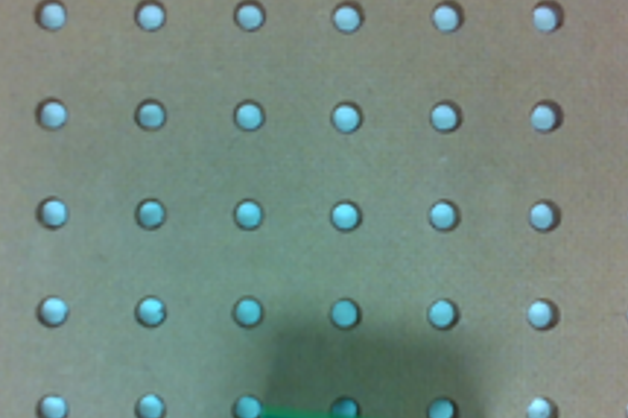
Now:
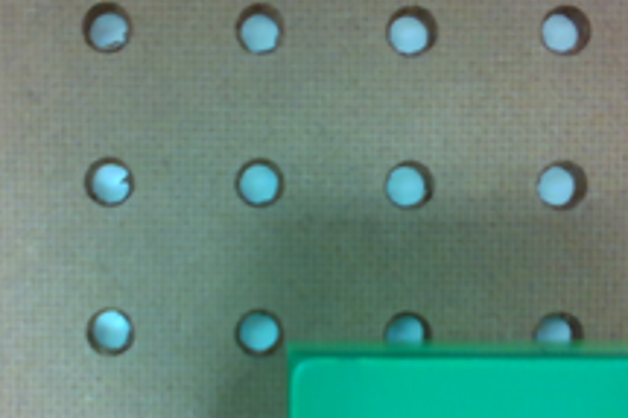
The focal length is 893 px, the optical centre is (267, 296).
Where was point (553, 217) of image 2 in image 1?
[438, 335]
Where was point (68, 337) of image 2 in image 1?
[123, 413]
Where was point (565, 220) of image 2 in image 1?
[446, 337]
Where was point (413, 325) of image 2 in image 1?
[349, 405]
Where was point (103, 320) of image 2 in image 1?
[145, 401]
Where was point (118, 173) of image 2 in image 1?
[156, 305]
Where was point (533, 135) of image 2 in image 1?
[424, 283]
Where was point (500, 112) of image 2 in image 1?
[404, 268]
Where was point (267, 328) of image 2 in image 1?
[253, 407]
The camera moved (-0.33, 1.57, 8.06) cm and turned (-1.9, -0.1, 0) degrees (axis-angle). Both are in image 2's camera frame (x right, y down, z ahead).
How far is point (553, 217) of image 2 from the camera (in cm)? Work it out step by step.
Match in image 1: (438, 335)
Lens distortion: small
With the camera's turn undone = (438, 335) rotated by (1.9, 0.1, 0) degrees = (439, 305)
Disparity in x = 439 - 553 = -114 px
Pixels from centre = 439 - 267 = 172 px
Depth = (focal length * move right - pixels from centre * move ahead) / disparity = (893 * (-0.33) - 172 * 8.06) / (-114) = (-294.69 - 1386.32) / (-114) = -1681.01 / (-114) = 14.7 cm
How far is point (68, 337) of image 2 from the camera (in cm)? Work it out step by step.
Match in image 1: (123, 413)
Lens distortion: small
With the camera's turn undone = (123, 413) rotated by (1.9, 0.1, 0) degrees = (125, 383)
Disparity in x = 125 - 68 = 57 px
Pixels from centre = 125 - 267 = -142 px
Depth = (focal length * move right - pixels from centre * move ahead) / disparity = (893 * (-0.33) - (-142) * 8.06) / 57 = (-294.69 - (-1144.52)) / 57 = 849.83 / 57 = 14.9 cm
